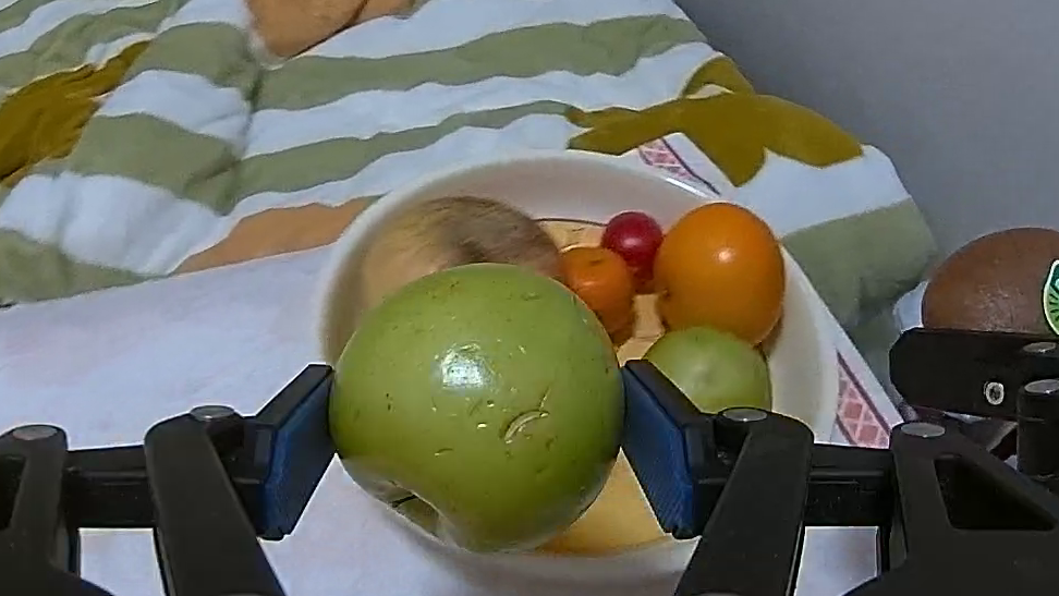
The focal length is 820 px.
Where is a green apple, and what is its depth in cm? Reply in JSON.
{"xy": [473, 414], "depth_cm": 12.1}
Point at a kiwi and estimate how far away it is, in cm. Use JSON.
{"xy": [987, 286], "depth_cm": 16.0}
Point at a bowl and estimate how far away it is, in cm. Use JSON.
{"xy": [570, 192], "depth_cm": 36.6}
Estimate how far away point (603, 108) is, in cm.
75.8
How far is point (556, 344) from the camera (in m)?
0.129
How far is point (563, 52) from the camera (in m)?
0.810
